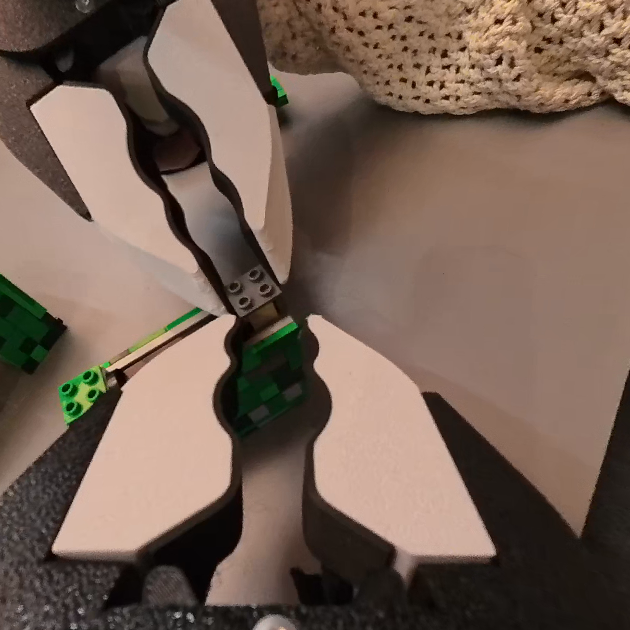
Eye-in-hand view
1. The grey brick at (253, 291) and the grey table at (475, 256): which is further from the camera? Reply in plain English.
I'd go with the grey table.
2. Distance from camera to the spot at pixel (184, 187) minus distance to the spot at pixel (580, 157): what is it? No need to be exact. Reply in plain English.
Around 5 cm deeper.
3. distance from camera to the spot at pixel (128, 13)? No need to be exact. Reply in plain English.
That's 14 cm.
4. Find the distance between the spot at pixel (437, 570) and the camera. No need to be exact. Reply in plain English.
Close to 6 cm.
5. Give the depth of the spot at pixel (97, 79) relative to the camera. No need to be exact. Reply in plain English.
15 cm from the camera.
